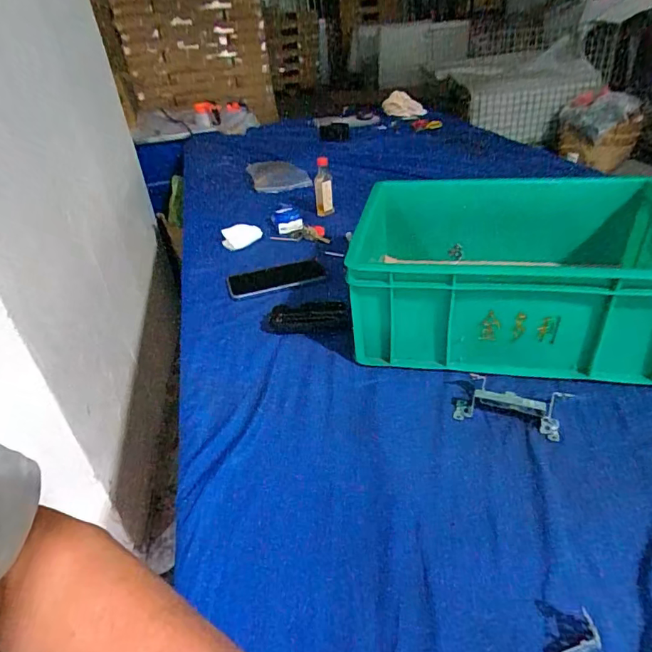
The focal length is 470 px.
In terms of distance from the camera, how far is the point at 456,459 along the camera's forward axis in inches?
18.30

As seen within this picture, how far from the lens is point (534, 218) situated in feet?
2.466

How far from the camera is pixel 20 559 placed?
0.298 meters

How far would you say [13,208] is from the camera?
961mm

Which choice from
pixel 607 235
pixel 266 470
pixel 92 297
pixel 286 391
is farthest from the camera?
pixel 92 297

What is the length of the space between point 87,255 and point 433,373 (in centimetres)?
81.4

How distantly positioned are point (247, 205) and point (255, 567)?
0.943 metres

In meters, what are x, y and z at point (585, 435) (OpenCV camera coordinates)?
(0.264, 0.112, 0.474)

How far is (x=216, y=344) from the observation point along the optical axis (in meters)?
0.654

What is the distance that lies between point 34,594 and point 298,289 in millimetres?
532

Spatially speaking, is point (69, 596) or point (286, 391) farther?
point (286, 391)

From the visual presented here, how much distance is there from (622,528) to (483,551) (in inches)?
4.64

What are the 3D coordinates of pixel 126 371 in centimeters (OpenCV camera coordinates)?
(-53.1, 12.2, 124.1)

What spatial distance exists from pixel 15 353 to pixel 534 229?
34.23 inches

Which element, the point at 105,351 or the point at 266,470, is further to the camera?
the point at 105,351

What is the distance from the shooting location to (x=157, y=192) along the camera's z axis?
5.275ft

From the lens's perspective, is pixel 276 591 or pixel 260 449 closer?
pixel 276 591

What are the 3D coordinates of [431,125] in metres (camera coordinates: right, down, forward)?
(0.356, -0.675, 1.571)

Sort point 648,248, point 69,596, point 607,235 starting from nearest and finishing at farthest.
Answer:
point 69,596 → point 648,248 → point 607,235

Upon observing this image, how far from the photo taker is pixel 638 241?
2.242 feet

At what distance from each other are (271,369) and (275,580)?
0.871 feet

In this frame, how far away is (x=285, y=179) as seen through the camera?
1137mm

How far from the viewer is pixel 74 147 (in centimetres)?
115.1
